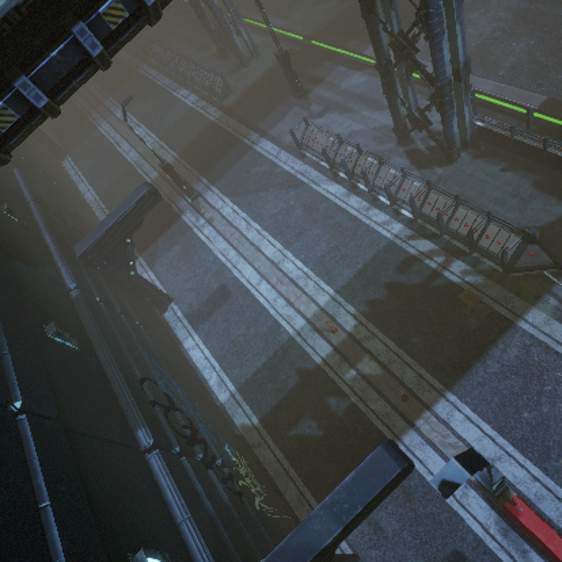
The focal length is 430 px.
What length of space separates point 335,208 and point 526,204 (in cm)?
671

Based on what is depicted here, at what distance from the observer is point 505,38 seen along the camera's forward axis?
65.1 feet

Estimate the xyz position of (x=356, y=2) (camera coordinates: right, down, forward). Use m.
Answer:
(4.48, -16.70, 26.19)

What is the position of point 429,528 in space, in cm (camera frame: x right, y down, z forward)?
(385, 644, 1133)

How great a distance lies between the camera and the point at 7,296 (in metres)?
8.82

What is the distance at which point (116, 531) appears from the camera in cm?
641

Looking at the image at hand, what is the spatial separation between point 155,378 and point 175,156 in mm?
15790

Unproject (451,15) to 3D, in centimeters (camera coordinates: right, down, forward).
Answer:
(477, -746, 1234)

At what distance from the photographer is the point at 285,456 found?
1377 cm

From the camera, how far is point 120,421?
904 centimetres

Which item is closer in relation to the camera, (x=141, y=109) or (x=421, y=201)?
(x=421, y=201)

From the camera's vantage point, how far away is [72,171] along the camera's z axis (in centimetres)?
2870

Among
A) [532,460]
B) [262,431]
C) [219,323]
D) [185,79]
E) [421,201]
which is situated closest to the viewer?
[532,460]

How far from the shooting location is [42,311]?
10.1m

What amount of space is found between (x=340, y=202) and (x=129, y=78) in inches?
897

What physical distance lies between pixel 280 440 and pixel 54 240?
10.0 meters

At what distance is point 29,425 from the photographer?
632 centimetres

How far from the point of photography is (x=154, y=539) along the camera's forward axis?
22.9ft

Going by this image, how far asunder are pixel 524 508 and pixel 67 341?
438 inches

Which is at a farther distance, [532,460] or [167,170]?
[167,170]

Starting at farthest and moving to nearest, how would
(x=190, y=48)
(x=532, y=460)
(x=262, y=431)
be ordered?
(x=190, y=48)
(x=262, y=431)
(x=532, y=460)

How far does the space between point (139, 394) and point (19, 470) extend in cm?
480

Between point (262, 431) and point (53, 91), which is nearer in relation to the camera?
point (53, 91)
